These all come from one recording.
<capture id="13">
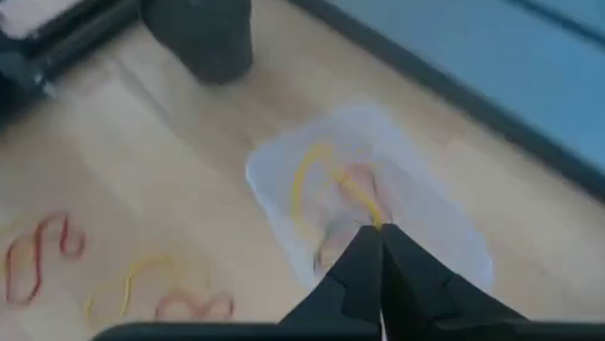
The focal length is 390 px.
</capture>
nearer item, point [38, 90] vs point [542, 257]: Point [542, 257].
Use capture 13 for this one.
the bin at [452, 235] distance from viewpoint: 377 millimeters.
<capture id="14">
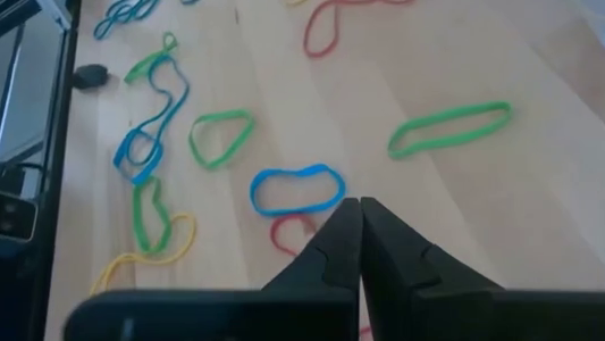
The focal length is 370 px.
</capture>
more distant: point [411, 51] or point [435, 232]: Point [411, 51].
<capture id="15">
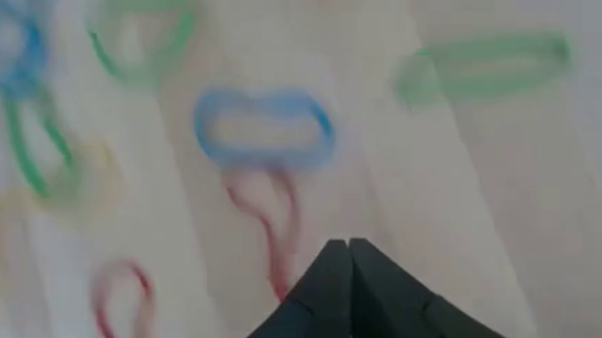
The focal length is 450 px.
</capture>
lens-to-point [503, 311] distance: 197 millimeters.
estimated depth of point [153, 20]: 252 millimeters.
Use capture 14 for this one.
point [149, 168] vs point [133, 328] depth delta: 292 millimeters.
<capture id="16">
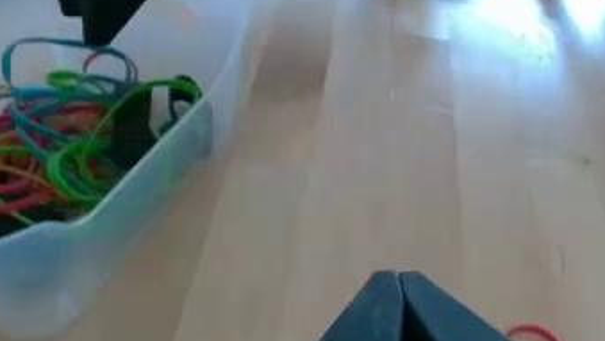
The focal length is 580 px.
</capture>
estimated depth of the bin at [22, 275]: 225 millimeters.
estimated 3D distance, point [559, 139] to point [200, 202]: 247 millimeters.
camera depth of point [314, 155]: 356 millimeters.
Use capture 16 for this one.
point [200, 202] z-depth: 322 millimeters.
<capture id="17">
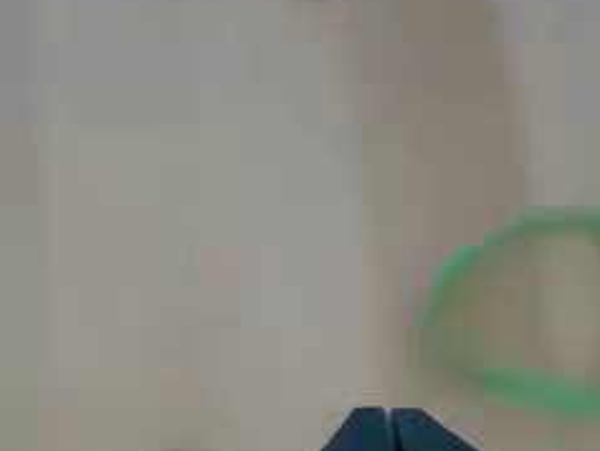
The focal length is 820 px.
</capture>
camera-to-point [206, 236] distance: 235 millimeters.
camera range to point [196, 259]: 234 millimeters.
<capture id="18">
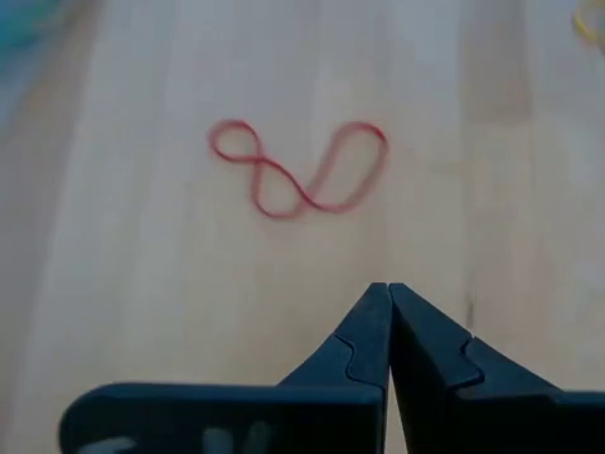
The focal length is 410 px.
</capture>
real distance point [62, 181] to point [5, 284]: 63 millimeters.
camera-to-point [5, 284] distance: 231 millimeters.
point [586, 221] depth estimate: 233 millimeters.
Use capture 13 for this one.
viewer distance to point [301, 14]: 540 millimeters.
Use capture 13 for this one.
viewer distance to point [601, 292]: 338 millimeters.
